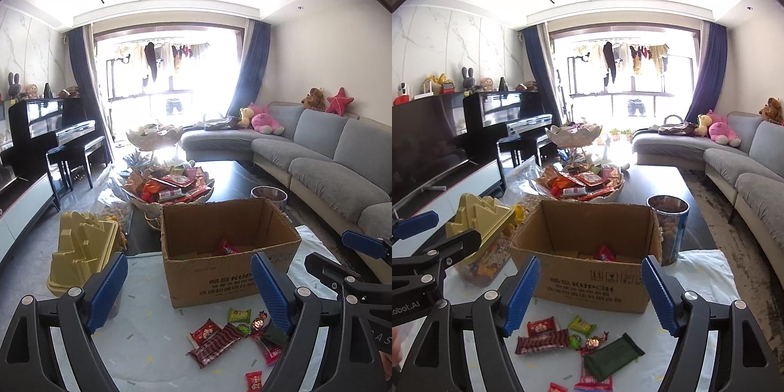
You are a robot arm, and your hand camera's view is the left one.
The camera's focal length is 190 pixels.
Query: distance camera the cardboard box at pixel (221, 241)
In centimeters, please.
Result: Approx. 43 centimeters.
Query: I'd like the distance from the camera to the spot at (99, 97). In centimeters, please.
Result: Approx. 212 centimeters.
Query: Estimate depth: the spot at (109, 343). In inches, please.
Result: Approx. 9 inches.
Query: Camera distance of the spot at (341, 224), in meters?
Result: Approx. 0.82 meters.
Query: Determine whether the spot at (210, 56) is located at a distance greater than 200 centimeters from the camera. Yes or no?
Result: Yes.
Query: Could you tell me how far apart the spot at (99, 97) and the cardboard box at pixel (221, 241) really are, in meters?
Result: Approx. 2.68 meters.
